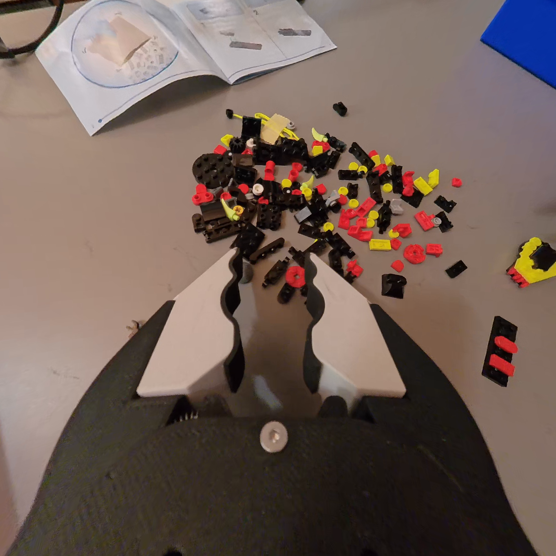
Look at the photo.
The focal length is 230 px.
Taking depth into account, the point at (386, 354) and the point at (270, 261) are 10.9 cm apart.
The point at (418, 257) lies at roughly 18.3 cm from the camera.
The z-distance from the camera to the point at (270, 261) is 16.9 cm.
